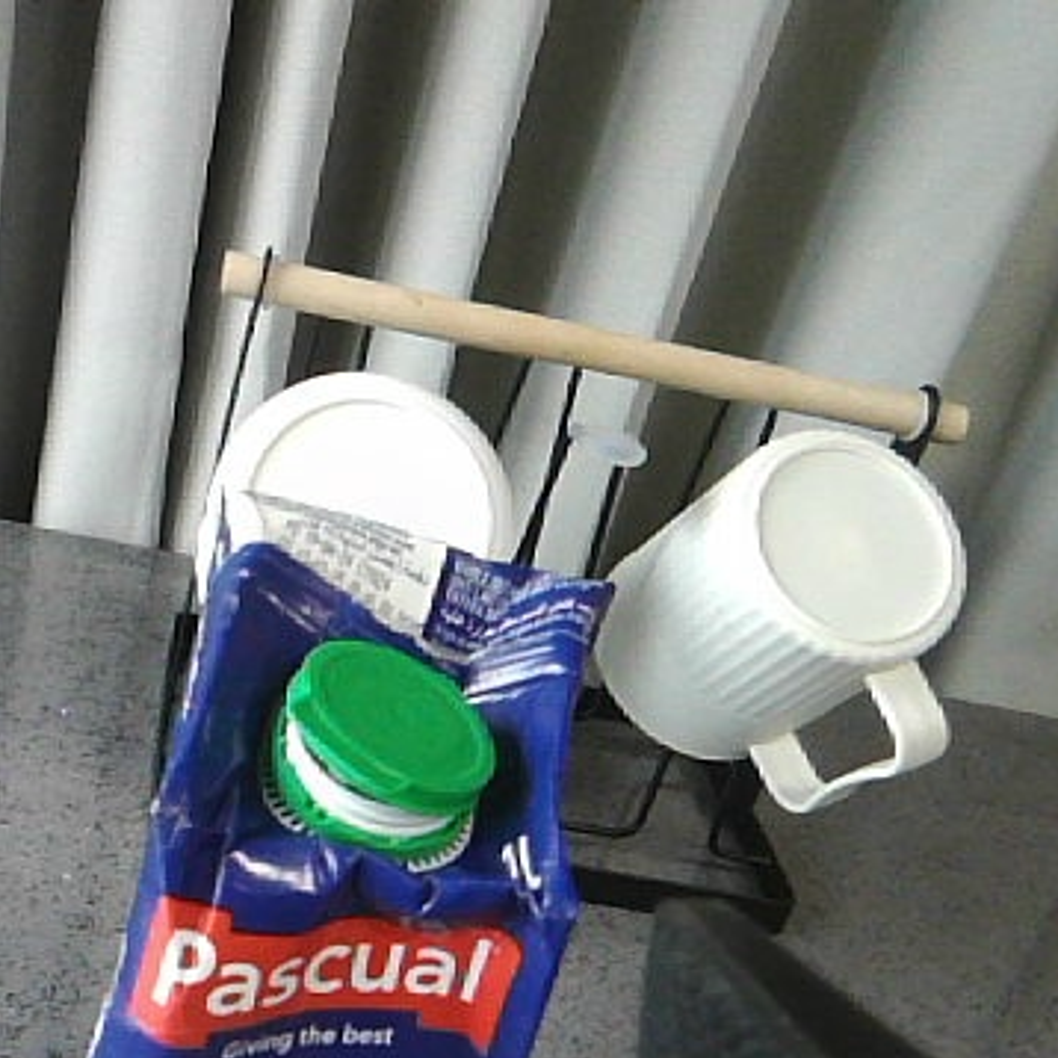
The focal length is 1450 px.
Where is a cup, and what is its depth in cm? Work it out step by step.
Position in the image: (805, 583)
Endpoints: (672, 747), (950, 518)
Apparent size = √((950 - 672)² + (747 - 518)²) = 360 px
True size ≈ 11.4 cm
Depth = focal length · true size / apparent size = 1450 · 11.4 / 360 = 45.9 cm
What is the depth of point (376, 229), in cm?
61.1
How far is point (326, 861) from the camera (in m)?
0.189
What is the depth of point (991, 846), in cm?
59.5
